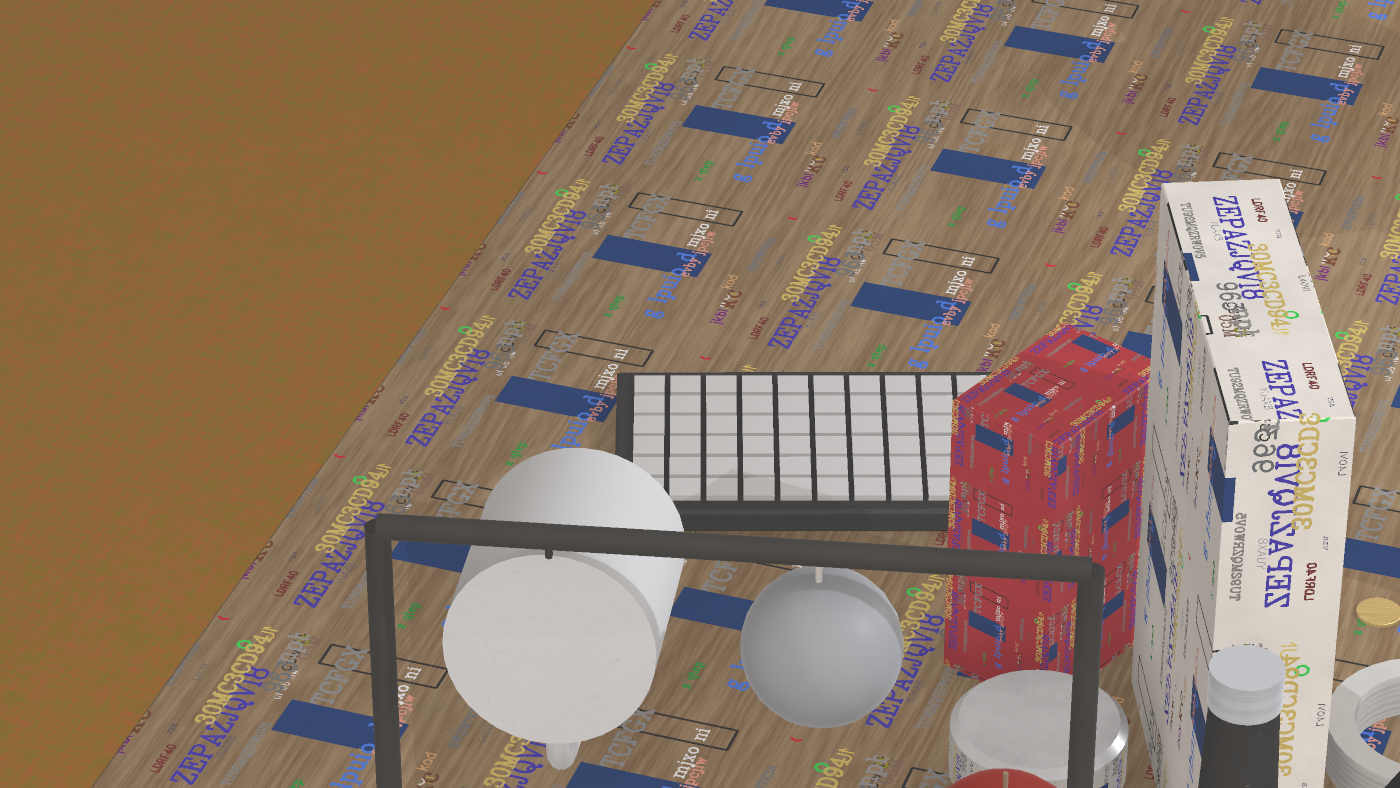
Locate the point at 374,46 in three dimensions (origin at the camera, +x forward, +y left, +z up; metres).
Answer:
(4.249, 0.279, 0.298)

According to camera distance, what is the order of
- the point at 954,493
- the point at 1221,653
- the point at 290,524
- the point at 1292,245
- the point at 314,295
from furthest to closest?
the point at 314,295 → the point at 290,524 → the point at 954,493 → the point at 1292,245 → the point at 1221,653

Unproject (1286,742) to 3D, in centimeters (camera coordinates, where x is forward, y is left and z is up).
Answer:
(221.6, -26.2, -15.6)

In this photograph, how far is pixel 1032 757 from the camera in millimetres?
2333

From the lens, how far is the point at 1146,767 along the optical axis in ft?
7.82

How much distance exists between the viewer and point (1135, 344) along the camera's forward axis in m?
2.69

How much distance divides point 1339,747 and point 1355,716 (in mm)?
34

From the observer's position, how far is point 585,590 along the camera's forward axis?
2.02 meters

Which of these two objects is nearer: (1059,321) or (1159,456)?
(1159,456)

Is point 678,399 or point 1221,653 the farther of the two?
point 678,399

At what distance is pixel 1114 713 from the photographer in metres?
2.36

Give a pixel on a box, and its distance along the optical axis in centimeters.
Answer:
(1046, 494), 234.9 centimeters

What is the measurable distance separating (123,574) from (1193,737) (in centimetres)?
150.7

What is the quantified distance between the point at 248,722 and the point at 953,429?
372 millimetres

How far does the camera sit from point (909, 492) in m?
2.54

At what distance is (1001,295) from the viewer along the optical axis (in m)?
2.73

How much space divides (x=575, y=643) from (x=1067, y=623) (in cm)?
43.7

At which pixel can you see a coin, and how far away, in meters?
[1378,612], 2.483 meters

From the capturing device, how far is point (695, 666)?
8.037ft
